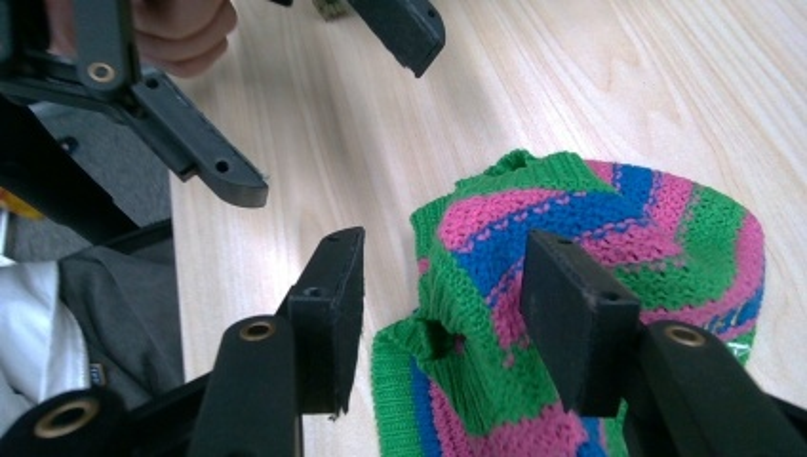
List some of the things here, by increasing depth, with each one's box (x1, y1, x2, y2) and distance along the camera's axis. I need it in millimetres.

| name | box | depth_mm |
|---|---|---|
| striped knitted sock | [371, 150, 763, 457] | 128 |
| white cloth | [0, 263, 89, 436] | 267 |
| dark gray fabric bag | [59, 223, 183, 409] | 307 |

